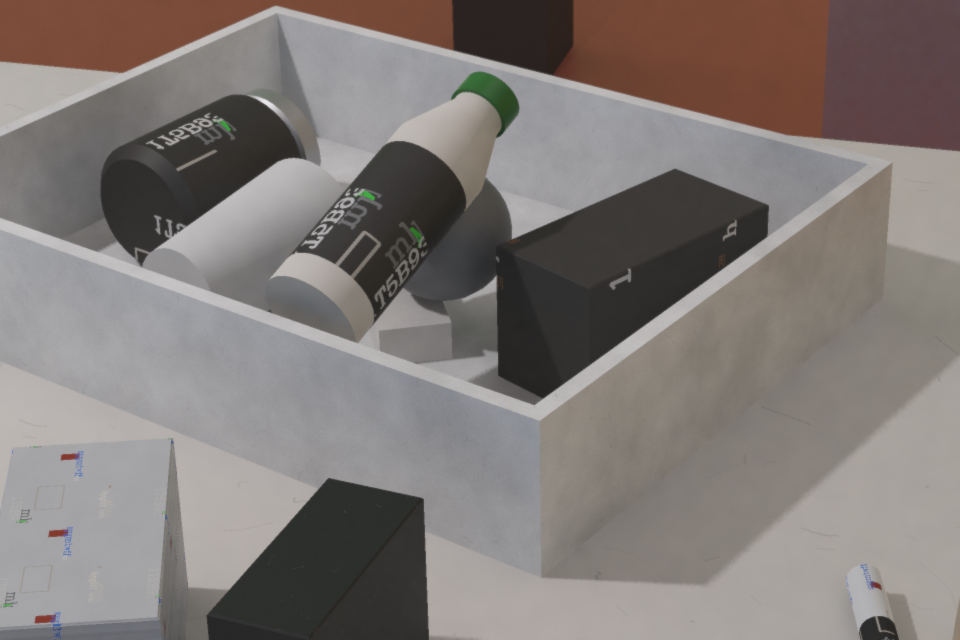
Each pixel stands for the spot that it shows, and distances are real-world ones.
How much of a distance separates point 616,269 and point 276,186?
193mm

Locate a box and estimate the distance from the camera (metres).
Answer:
(612, 272), 1.000 metres

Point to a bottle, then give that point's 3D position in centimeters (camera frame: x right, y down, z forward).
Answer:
[393, 213], at (-3.8, -4.7, 98.4)

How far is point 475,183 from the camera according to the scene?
101.9 centimetres

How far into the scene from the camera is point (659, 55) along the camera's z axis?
12.027ft

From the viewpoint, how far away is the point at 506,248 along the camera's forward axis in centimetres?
102.3

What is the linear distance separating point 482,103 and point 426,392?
0.18 metres

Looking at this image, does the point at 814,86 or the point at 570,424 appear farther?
the point at 814,86

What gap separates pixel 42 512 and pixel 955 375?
45.0 cm

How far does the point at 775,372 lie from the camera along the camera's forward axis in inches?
41.28

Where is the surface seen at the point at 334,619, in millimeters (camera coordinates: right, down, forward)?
(-51, 105, 782)

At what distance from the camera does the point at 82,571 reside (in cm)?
80.2

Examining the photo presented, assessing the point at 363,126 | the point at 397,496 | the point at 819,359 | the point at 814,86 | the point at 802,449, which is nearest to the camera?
the point at 397,496

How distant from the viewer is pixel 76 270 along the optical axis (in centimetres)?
102.4

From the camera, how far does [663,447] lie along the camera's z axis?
38.41 inches

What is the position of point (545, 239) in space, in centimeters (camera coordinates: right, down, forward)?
(3.0, -3.7, 103.1)

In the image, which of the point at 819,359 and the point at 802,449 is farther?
the point at 819,359

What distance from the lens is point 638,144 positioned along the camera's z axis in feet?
3.85

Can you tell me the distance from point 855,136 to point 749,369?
4.983 feet
